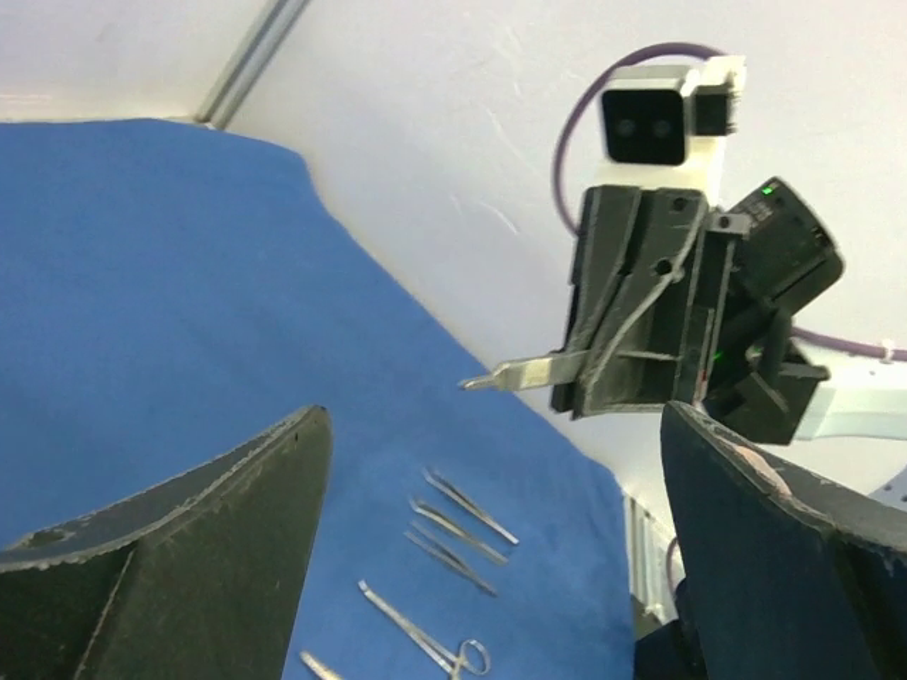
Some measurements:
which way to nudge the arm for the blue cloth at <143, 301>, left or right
left
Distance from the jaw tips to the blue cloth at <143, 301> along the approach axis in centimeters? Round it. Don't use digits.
twenty-five centimetres
